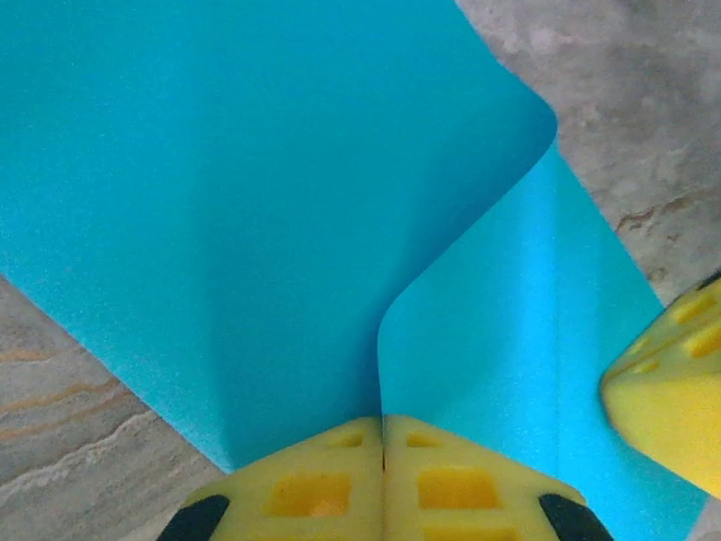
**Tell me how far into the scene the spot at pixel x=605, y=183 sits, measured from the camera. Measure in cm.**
12.1cm

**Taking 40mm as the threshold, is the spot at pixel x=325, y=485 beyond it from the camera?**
Yes

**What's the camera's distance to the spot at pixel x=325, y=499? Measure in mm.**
73mm

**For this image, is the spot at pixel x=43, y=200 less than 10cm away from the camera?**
Yes

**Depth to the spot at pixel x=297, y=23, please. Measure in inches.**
3.6in

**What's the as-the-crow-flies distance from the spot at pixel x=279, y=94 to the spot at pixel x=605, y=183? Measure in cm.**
8.3cm

